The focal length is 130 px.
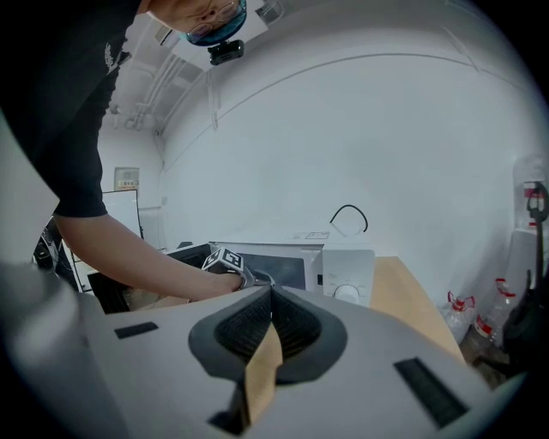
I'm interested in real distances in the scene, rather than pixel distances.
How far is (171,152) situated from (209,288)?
2.401m

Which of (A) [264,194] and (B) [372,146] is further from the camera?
(A) [264,194]

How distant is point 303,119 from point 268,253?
85.4 centimetres

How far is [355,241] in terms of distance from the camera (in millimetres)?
205

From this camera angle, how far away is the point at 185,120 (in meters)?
1.370

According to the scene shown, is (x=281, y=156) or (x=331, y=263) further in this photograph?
(x=281, y=156)

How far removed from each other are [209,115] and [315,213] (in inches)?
59.86

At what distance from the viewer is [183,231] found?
1.575 meters

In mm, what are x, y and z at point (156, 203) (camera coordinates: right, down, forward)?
(-2050, -287, 1784)

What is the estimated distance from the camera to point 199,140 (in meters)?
1.214

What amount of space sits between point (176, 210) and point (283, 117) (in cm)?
182.6

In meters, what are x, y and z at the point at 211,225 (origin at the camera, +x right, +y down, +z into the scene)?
(-0.636, 0.051, 1.232)

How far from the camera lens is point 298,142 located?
0.734 meters

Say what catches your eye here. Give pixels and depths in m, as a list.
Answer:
- control panel [348, 267]: 0.170 m

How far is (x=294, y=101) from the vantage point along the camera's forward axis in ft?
2.293

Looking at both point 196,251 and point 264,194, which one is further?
point 264,194

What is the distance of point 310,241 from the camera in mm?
241

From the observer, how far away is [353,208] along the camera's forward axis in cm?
64.0
